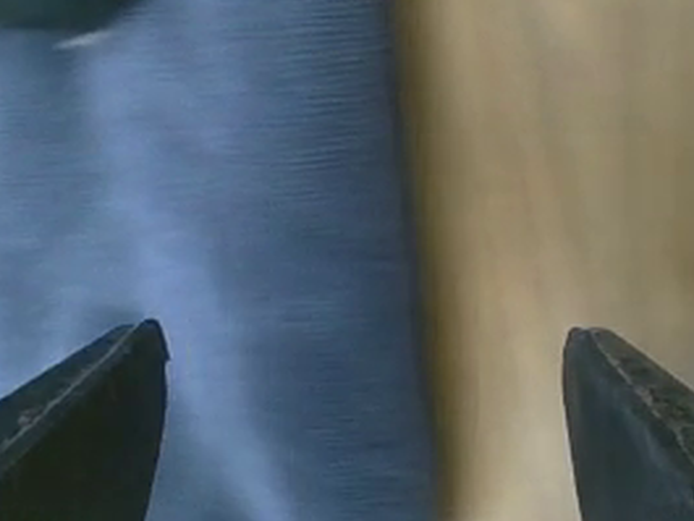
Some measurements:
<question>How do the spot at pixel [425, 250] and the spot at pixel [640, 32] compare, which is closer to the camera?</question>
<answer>the spot at pixel [640, 32]</answer>
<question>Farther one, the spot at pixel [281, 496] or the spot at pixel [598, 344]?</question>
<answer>the spot at pixel [281, 496]</answer>
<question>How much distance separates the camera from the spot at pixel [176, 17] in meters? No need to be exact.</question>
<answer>about 0.17 m</answer>
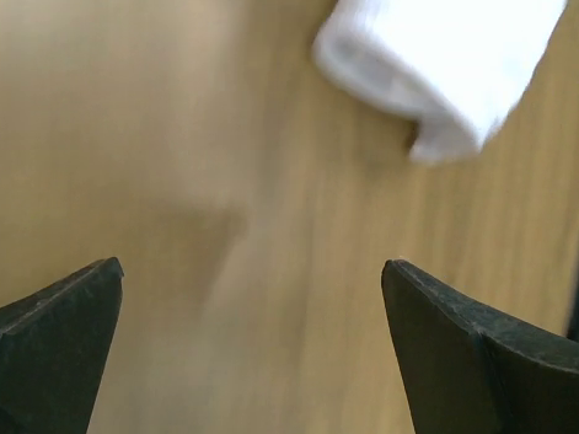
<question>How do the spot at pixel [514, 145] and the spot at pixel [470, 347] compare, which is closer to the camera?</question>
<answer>the spot at pixel [470, 347]</answer>
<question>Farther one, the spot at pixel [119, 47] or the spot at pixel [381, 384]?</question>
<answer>the spot at pixel [381, 384]</answer>
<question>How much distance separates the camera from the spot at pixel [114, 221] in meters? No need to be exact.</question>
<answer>about 0.18 m</answer>
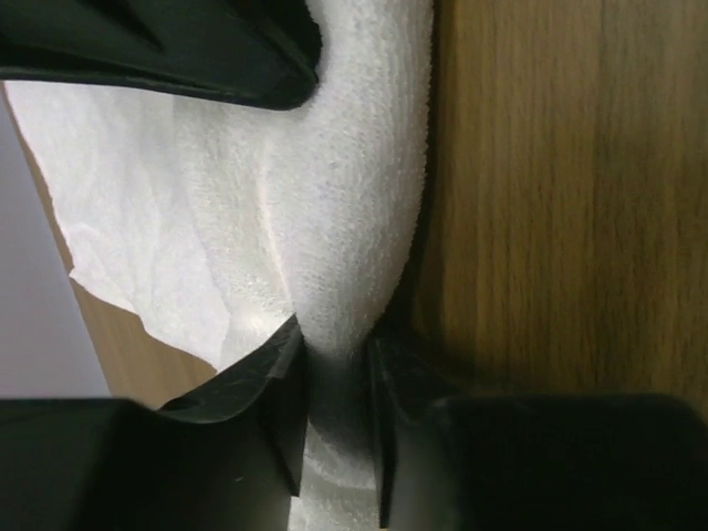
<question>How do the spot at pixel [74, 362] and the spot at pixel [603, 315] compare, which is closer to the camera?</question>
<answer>the spot at pixel [603, 315]</answer>
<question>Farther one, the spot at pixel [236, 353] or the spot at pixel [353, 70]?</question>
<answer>the spot at pixel [236, 353]</answer>
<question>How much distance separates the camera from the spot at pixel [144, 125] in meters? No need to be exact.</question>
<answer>about 0.21 m</answer>
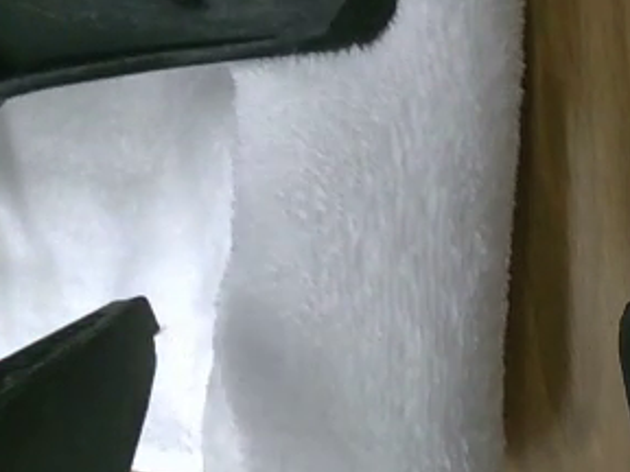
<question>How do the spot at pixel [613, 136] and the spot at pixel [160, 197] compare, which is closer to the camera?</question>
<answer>the spot at pixel [613, 136]</answer>
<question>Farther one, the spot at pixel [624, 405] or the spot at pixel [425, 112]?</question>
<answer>the spot at pixel [624, 405]</answer>
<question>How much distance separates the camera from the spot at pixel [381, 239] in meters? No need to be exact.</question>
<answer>about 0.16 m</answer>
